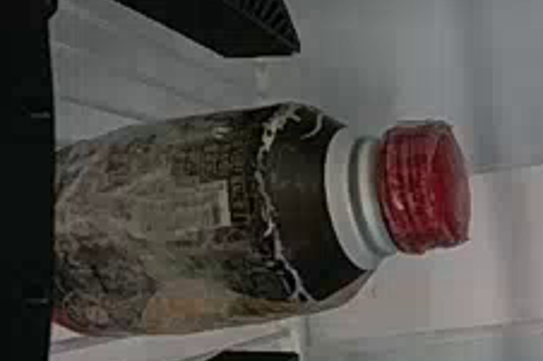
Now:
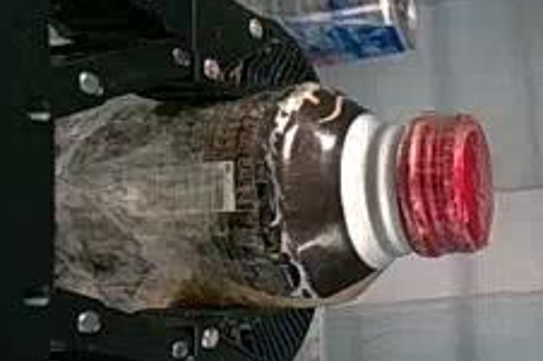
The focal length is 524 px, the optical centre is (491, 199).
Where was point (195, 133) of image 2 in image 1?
moved
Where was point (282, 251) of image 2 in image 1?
moved
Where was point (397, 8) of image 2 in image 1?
out of view
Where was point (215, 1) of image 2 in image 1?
out of view
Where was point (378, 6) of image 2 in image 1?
out of view
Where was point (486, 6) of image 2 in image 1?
out of view
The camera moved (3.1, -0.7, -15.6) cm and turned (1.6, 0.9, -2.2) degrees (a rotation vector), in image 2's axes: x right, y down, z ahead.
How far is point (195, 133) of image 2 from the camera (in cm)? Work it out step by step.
Same point in image 1: it moved, so can't triangulate
Estimated depth ≈ 13.3 cm
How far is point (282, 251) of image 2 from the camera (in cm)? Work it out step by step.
Same point in image 1: it moved, so can't triangulate
Estimated depth ≈ 12.7 cm
